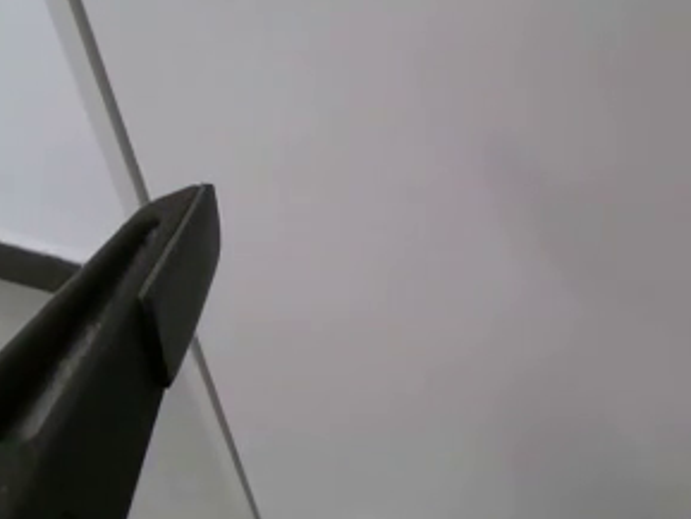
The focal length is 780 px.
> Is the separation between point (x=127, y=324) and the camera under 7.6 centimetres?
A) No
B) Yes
A) No
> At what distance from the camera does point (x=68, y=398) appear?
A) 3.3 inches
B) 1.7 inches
A) 3.3 inches
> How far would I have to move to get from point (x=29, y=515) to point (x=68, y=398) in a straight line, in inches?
0.5 inches.
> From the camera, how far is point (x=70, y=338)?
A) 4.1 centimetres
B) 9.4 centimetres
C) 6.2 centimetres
B) 9.4 centimetres
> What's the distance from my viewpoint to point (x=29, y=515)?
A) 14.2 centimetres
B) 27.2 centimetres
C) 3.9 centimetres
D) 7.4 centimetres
D) 7.4 centimetres
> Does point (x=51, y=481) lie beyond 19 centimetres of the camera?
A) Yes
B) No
B) No
